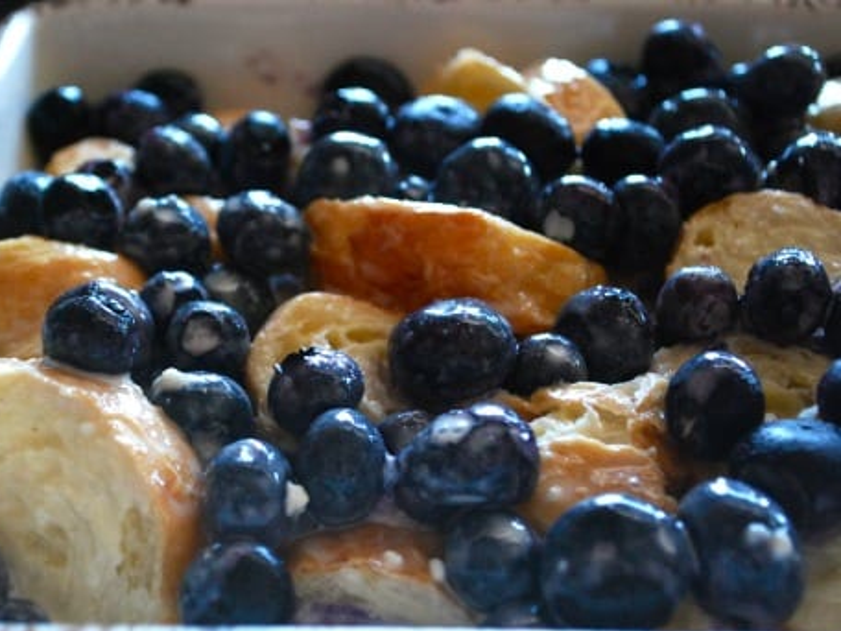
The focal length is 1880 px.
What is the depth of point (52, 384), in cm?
22.3
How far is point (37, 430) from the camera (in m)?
0.225
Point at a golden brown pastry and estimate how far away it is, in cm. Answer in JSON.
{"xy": [59, 484], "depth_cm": 22.4}
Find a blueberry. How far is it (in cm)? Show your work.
Pixel: (615, 565)
Opposite edges: (541, 572), (694, 556)
Span in pixels = √((694 - 541)² + (572 - 556)²) = 154 px
Physical span ≈ 1.6 cm
Distance = focal length × physical span / span in pixels = 1880 × 1.6 / 154 = 19.5 cm
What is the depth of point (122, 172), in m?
0.275
